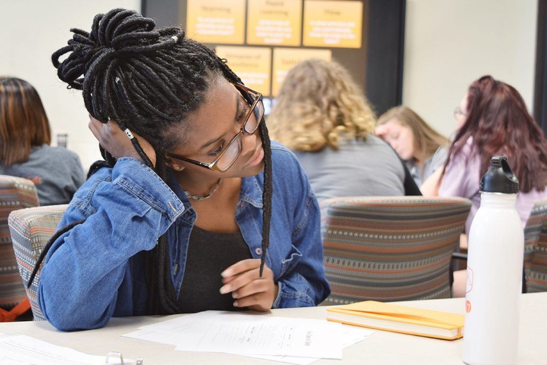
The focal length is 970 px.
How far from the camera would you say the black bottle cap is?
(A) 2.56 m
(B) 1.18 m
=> (B)
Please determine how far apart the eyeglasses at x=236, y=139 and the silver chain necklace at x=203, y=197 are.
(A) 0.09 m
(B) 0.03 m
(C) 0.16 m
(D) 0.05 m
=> (C)
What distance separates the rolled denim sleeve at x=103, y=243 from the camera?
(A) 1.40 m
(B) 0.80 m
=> (A)
